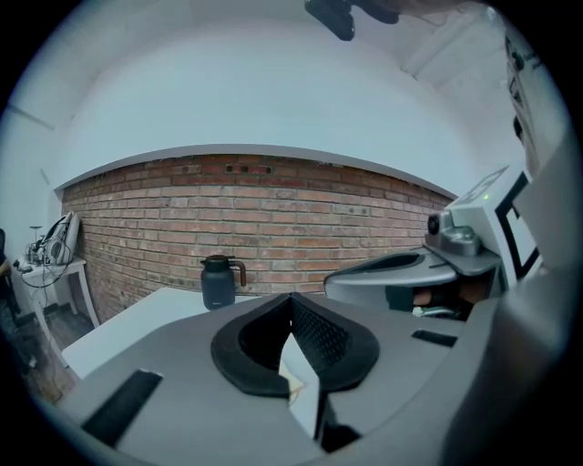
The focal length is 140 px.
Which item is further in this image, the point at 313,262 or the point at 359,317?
the point at 313,262

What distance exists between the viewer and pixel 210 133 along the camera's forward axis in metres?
0.448

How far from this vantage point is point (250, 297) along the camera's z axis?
0.620 metres

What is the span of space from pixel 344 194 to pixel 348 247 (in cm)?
28.2

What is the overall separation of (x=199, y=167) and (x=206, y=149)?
12.5 cm

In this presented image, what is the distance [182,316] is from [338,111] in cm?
111.1

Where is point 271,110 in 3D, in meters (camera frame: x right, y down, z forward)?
(-0.088, -0.517, 0.476)

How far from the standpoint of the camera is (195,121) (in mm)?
432

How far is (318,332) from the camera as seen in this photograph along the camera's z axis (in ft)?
0.217

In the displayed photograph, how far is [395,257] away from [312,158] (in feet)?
1.977

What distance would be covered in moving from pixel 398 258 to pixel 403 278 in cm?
5.3

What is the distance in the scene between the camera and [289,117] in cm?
49.0

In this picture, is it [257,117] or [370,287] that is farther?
[257,117]

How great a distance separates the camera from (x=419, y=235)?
78.8 centimetres

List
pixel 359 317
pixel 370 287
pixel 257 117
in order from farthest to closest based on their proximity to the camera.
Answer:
pixel 257 117 → pixel 370 287 → pixel 359 317

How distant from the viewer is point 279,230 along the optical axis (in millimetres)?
647

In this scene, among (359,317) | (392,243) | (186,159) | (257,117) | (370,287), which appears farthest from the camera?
(392,243)

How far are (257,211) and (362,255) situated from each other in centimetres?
60.5

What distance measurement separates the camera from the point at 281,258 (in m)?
0.652

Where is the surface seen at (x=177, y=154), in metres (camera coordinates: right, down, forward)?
(-0.544, -0.364, 0.492)

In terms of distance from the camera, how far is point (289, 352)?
33.0cm

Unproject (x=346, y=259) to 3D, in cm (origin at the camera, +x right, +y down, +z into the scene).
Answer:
(29.5, 15.8, 69.9)

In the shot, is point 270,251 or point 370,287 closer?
point 370,287
